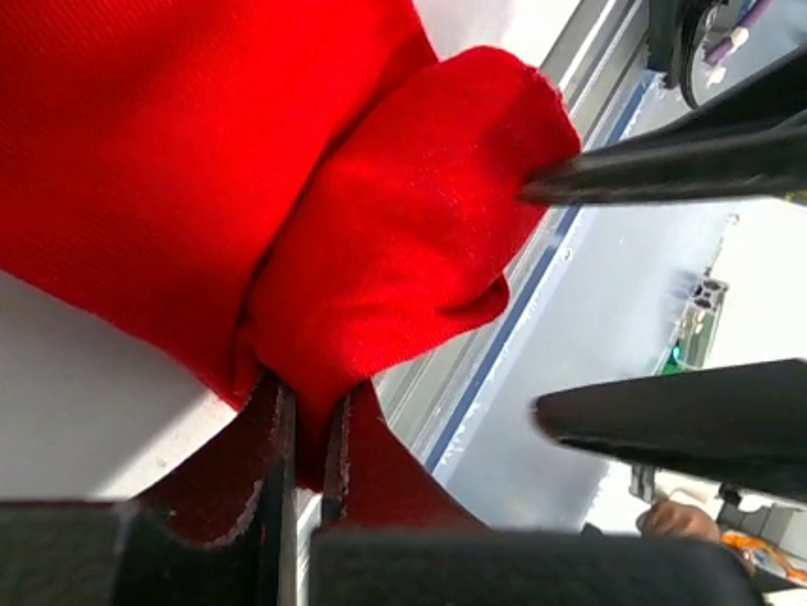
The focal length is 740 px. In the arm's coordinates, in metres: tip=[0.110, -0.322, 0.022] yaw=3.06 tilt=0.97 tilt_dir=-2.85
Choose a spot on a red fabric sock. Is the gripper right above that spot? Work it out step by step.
Red fabric sock: pixel (128, 64)
Going straight down, the gripper lands at: (278, 355)
Offset right in the picture ≈ -0.031 m
Offset up in the picture ≈ 0.069 m
Picture right, in the arm's axes = (cos(yaw), sin(yaw)) = (cos(3.06), sin(3.06)) = (-0.997, 0.082)
Picture up, in the arm's axes = (-sin(yaw), cos(yaw)) = (-0.082, -0.997)
Move = offset right · picture right + offset up · picture up = -0.031 · (-0.997, 0.082) + 0.069 · (-0.082, -0.997) = (0.025, -0.071) m
Target = tip + move = (0.110, -0.322) + (0.025, -0.071) = (0.135, -0.393) m
Length of the move = √(0.025² + (-0.071)²) = 0.075 m
Lined up (within 0.02 m)? 0.075 ≥ 0.02, so no
